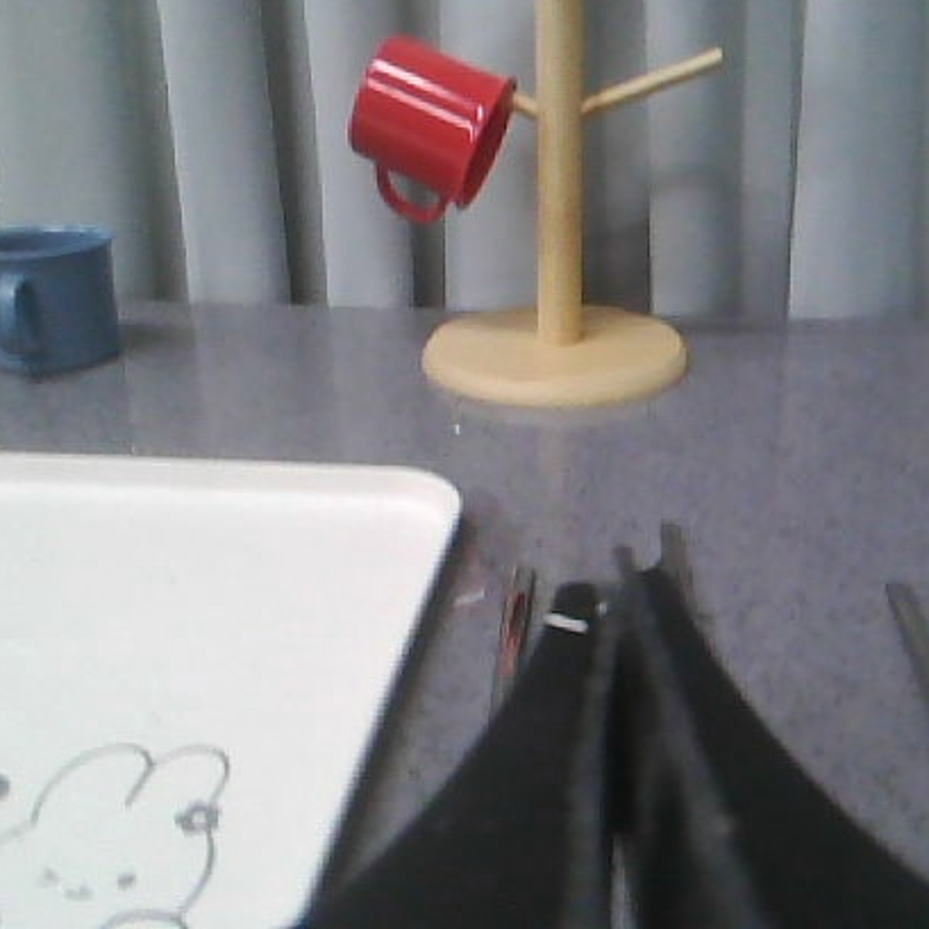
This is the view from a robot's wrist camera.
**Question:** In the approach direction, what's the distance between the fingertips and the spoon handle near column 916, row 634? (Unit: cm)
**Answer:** Estimated 22.1 centimetres.

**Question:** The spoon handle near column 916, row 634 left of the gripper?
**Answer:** no

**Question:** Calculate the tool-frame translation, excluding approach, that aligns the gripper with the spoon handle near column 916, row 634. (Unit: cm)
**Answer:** The gripper should go 10.1 centimetres right and 14.7 centimetres down.

